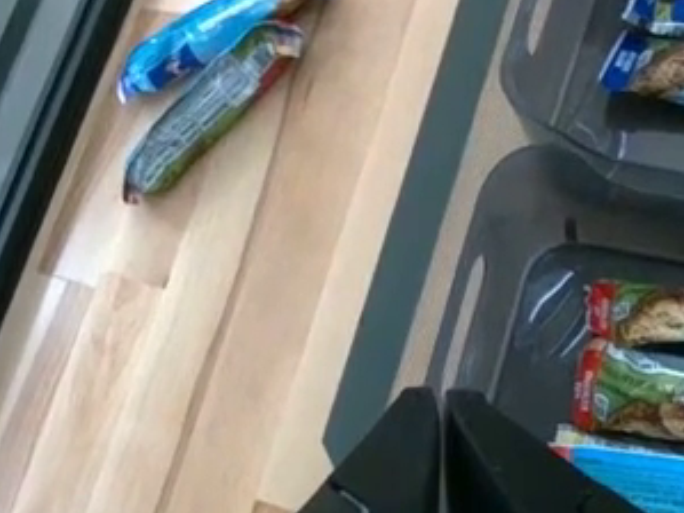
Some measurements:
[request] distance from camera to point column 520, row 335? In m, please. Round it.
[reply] It's 0.32 m away.
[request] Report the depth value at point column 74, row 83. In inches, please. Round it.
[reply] 18 in, roughly.
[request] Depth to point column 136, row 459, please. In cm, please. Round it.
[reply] 37 cm.
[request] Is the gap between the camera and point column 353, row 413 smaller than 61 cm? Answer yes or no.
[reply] Yes.
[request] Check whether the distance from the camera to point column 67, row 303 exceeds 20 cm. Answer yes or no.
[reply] Yes.
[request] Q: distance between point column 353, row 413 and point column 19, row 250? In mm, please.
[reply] I'd say 224 mm.
